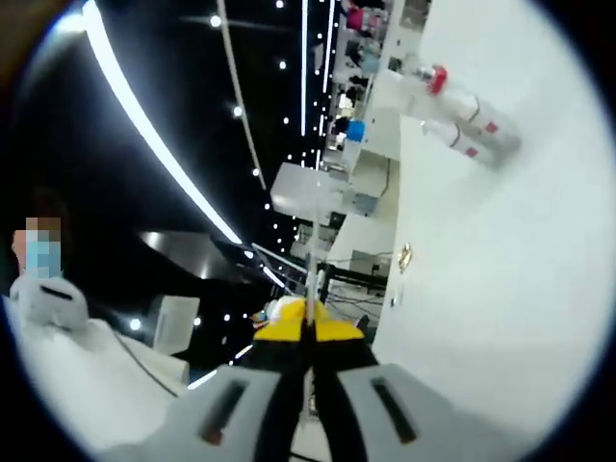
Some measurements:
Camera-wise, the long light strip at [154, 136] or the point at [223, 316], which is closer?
The long light strip at [154, 136]
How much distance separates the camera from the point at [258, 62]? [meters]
2.565 meters
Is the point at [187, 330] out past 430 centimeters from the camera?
Nope
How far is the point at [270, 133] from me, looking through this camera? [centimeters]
407.5 centimeters
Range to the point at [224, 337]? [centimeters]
430.2 centimeters
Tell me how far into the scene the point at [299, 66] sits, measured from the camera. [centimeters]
380.7 centimeters
